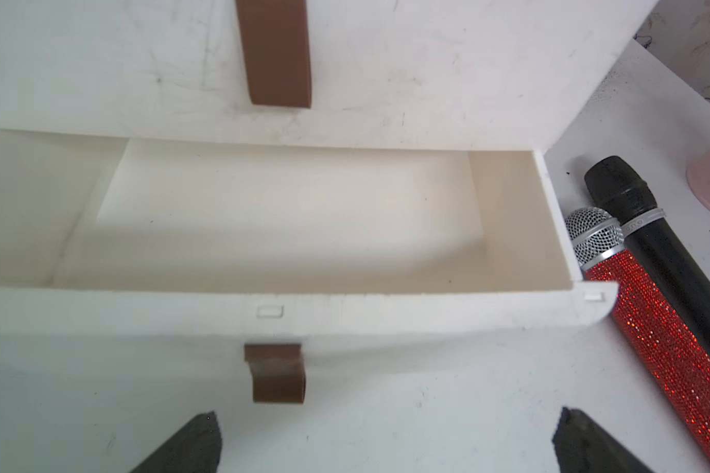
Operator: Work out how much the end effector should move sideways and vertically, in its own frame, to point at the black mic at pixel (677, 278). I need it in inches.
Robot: right 9.7in / down 3.1in
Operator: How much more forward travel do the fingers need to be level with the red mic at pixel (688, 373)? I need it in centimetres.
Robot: approx. 12.2cm
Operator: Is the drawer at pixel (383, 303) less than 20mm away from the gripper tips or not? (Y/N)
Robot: N
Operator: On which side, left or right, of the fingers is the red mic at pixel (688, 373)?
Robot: right
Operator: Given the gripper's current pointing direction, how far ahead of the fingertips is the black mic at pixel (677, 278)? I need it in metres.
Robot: approx. 0.186m
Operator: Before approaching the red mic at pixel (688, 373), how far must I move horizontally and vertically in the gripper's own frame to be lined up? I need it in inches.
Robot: right 8.7in / down 4.5in
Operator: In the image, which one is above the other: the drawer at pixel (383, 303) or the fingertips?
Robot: the drawer at pixel (383, 303)
